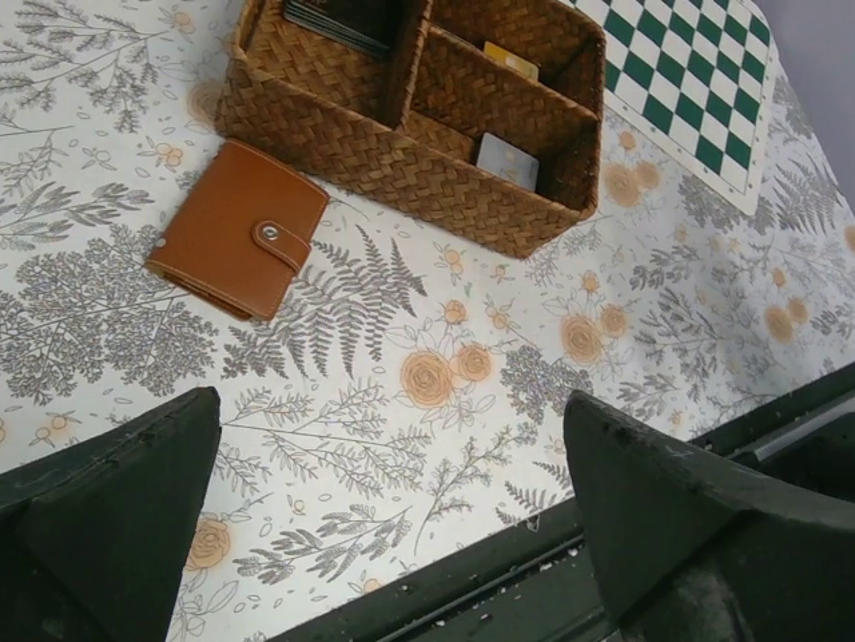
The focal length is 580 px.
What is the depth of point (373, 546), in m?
0.35
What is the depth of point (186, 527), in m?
0.13
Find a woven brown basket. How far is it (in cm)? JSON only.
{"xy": [307, 100], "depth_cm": 33.7}
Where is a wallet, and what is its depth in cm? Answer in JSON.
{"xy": [229, 253], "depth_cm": 35.1}
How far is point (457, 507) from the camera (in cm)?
38.3
